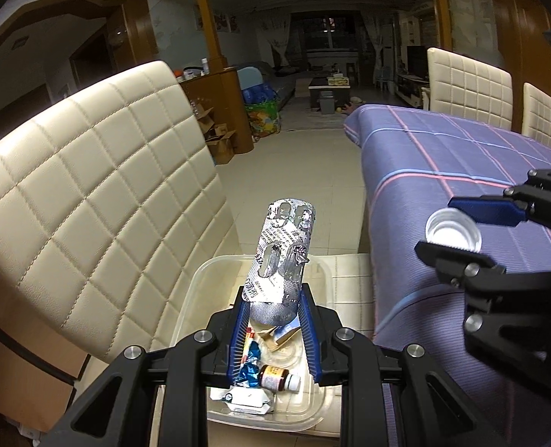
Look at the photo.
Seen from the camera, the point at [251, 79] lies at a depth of 7.4 ft.
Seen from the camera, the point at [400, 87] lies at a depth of 10.6 ft.
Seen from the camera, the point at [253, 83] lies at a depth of 7.5 ft.
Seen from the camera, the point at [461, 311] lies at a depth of 0.4 ft.
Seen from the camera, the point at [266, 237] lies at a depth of 0.4 ft.
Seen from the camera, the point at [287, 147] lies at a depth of 7.2 ft.
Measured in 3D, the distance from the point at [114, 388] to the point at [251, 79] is 9.1 ft.
